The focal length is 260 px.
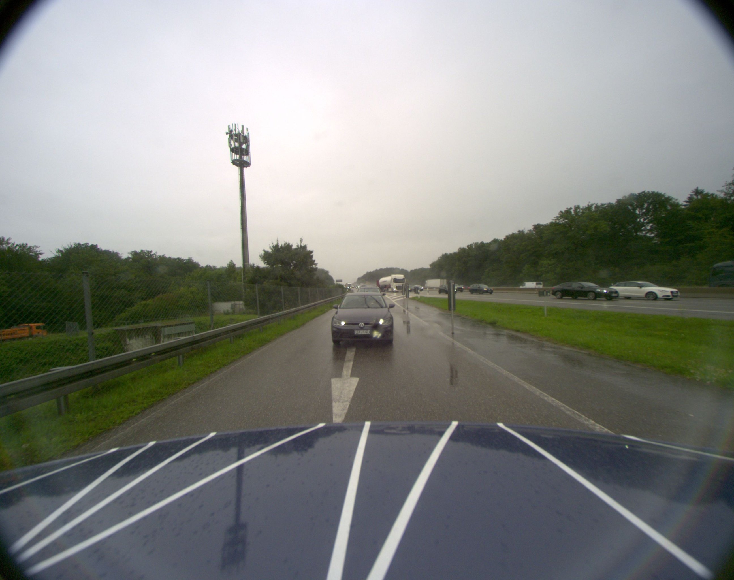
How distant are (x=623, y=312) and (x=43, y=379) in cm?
4570

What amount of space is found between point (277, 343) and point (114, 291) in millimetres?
84067

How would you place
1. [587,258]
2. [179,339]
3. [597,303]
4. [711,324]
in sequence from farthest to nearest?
[587,258] → [179,339] → [597,303] → [711,324]

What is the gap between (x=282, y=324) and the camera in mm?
11601

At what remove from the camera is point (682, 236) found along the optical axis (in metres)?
73.2

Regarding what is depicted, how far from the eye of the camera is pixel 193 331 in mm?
40324

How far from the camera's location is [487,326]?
34.8ft

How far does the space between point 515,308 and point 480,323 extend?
499 cm

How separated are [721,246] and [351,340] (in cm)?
8614

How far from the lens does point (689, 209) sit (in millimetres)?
73638

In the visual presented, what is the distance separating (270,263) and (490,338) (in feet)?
73.0

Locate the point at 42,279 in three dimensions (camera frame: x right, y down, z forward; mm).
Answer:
(-64927, -2717, 51365)

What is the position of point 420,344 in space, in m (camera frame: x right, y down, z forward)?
(1.54, 1.52, 7.58)

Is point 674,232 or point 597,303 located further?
point 674,232

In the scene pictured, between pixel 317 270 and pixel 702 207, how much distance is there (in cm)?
10791

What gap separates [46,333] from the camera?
40033 mm

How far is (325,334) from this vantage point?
31.6 feet

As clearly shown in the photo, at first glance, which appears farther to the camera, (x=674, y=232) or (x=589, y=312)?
(x=674, y=232)

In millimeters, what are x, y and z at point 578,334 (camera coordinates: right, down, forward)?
(6474, 1295, 7962)

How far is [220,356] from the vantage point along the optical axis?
6371 mm

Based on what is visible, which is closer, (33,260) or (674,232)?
(33,260)

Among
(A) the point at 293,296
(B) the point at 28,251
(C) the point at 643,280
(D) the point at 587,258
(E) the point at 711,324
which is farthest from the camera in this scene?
(D) the point at 587,258

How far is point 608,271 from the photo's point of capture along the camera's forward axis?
2763 inches
